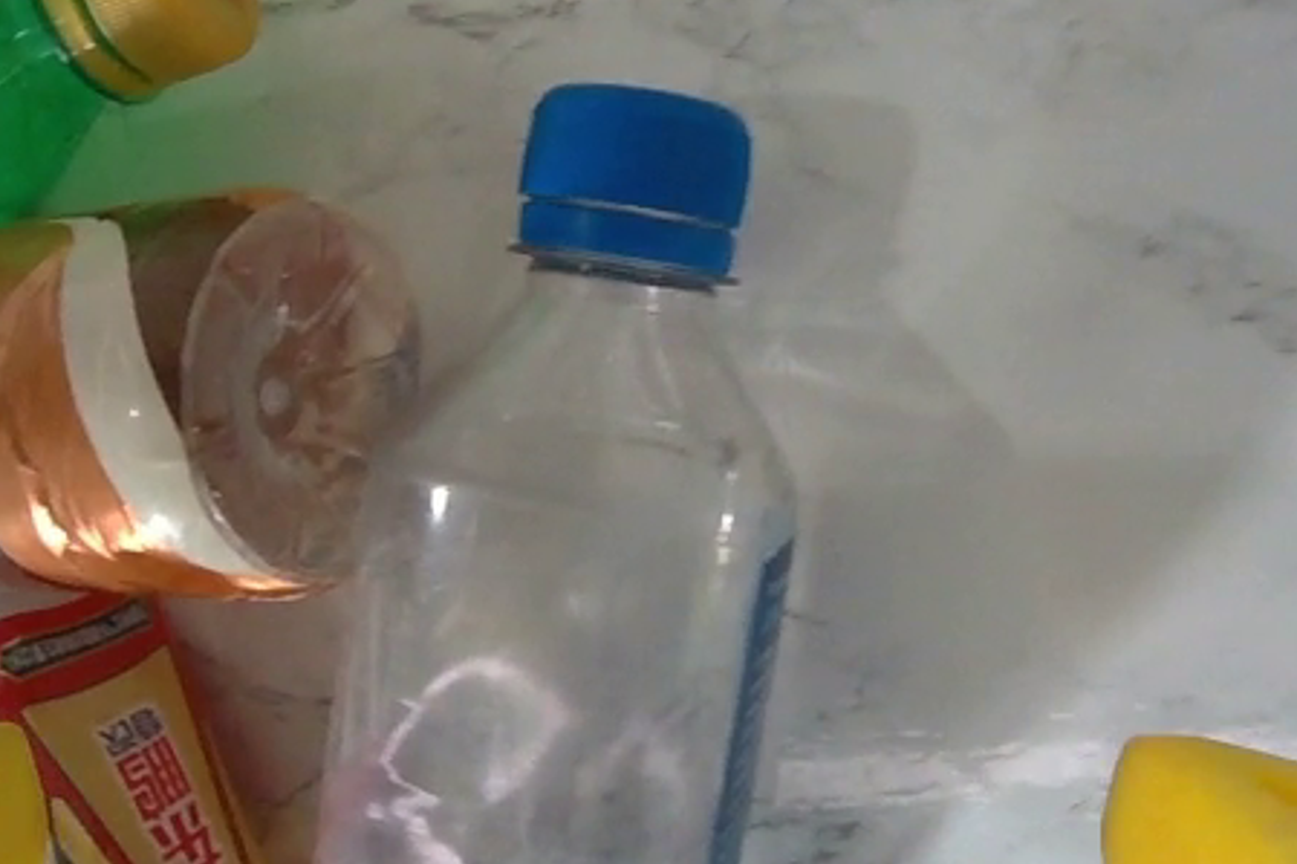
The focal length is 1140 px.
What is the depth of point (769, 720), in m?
0.18
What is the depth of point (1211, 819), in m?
0.08
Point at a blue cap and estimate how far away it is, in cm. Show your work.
Pixel: (636, 171)
Edges: (523, 161), (746, 192)
Span in pixels = sqrt((746 - 523)^2 + (192 - 161)^2) = 225 px
Real span ≈ 3.0 cm
Distance = focal length * real span / span in pixels = 1140 * 3.0 / 225 = 15.2 cm
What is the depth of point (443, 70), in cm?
19.2
